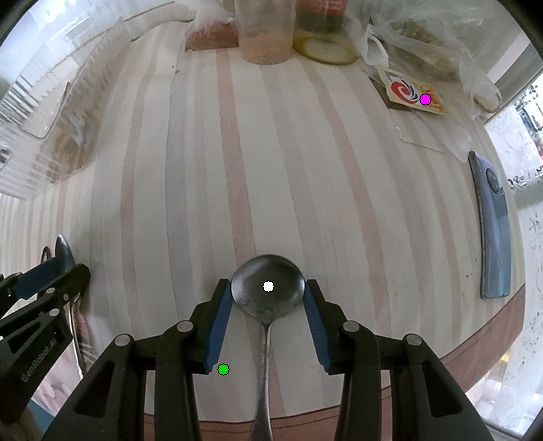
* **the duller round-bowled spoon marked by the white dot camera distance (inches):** 4.3
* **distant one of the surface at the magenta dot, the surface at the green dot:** surface at the magenta dot
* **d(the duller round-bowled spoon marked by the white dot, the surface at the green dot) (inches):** 2.6
